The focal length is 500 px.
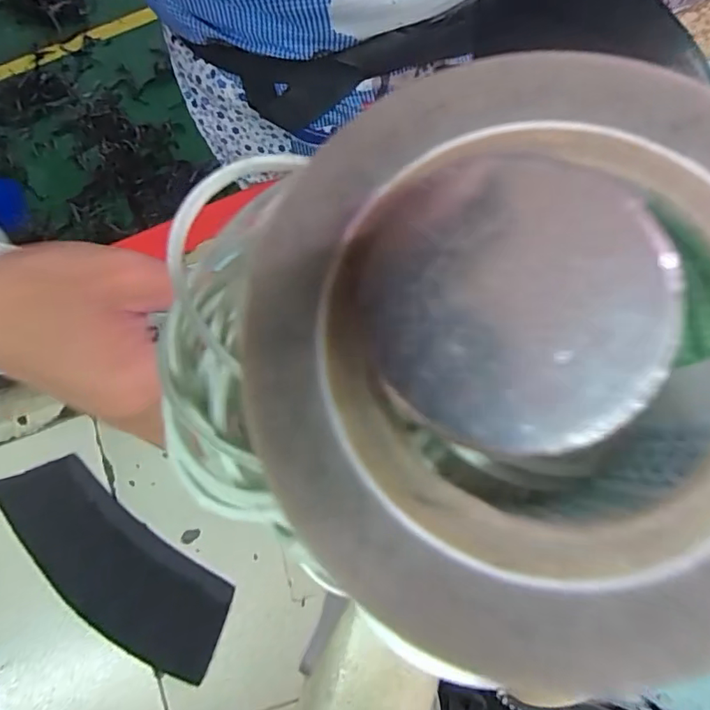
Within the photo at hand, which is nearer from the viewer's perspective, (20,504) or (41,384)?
(41,384)

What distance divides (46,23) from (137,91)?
406 millimetres

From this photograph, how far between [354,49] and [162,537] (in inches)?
11.58

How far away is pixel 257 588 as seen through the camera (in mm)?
264

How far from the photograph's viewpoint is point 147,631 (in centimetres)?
26.5

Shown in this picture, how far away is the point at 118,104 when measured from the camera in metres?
1.41

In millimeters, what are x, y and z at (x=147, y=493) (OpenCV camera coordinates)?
(-114, 76, 275)

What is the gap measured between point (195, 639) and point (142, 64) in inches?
64.17

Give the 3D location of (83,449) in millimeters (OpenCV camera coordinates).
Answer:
(-155, 53, 284)

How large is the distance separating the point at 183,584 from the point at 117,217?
1311mm

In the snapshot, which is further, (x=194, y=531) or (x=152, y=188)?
(x=152, y=188)

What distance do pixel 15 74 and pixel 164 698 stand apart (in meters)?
1.80

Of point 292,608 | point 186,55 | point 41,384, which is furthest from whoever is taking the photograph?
point 186,55

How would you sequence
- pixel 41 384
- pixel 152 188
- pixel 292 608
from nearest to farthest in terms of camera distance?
pixel 41 384 → pixel 292 608 → pixel 152 188

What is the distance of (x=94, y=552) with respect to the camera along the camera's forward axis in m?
0.27

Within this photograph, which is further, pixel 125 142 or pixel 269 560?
pixel 125 142

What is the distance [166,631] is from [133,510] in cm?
6.5

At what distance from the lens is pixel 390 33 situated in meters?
0.27

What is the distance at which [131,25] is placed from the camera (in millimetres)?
1448

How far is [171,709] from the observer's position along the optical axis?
26.0 cm

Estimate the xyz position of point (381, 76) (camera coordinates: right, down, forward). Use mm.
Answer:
(17, -177, 308)

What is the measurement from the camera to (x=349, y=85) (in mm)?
313

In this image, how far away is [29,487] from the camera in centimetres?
28.0
